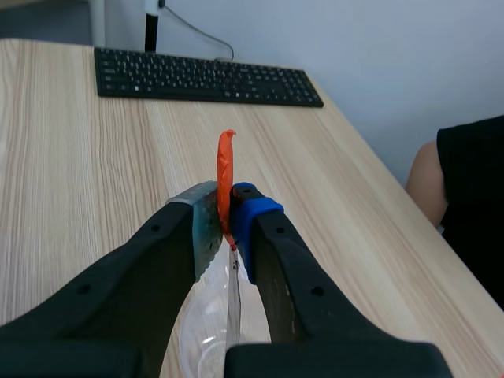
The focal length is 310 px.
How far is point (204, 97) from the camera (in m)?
0.52
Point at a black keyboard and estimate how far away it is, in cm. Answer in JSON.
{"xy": [127, 74], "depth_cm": 48.3}
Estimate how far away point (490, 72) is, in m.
0.61
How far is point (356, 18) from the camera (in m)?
0.63
